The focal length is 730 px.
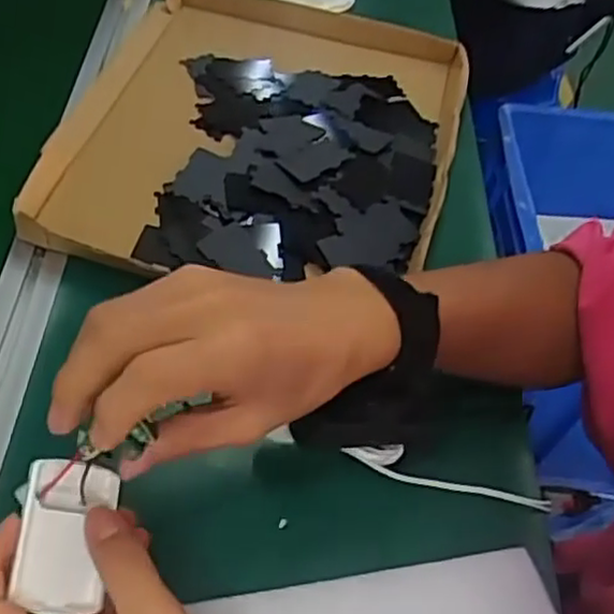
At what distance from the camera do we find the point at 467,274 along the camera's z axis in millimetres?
418

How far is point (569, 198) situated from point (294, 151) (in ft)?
2.298

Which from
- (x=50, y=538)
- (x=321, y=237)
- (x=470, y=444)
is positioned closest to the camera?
(x=50, y=538)

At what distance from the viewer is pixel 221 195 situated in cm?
52.0

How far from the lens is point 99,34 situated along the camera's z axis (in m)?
0.648

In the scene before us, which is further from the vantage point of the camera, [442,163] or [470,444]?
[442,163]

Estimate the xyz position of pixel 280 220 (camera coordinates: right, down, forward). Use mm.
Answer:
(-21, -59, 512)

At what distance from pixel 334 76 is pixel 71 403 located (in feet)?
1.588

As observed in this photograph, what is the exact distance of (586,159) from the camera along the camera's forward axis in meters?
1.094

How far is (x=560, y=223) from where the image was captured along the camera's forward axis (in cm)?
115.5

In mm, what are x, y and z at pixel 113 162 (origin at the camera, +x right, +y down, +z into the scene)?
(-154, -113, 563)

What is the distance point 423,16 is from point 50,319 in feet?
2.168

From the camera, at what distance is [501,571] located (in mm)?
381

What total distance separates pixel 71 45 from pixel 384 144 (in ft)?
2.941

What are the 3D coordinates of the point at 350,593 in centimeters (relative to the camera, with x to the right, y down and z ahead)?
(2.0, 14.1, 36.0)

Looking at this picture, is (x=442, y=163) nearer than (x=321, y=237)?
No

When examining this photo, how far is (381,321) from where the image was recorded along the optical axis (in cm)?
33.8

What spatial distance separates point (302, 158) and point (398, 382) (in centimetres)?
24.4

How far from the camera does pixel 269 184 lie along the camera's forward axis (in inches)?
20.94

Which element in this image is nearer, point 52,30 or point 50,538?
point 50,538

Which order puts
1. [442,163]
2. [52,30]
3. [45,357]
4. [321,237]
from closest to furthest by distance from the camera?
[45,357], [321,237], [442,163], [52,30]

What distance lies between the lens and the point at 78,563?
29.0 centimetres

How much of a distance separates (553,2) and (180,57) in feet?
2.193
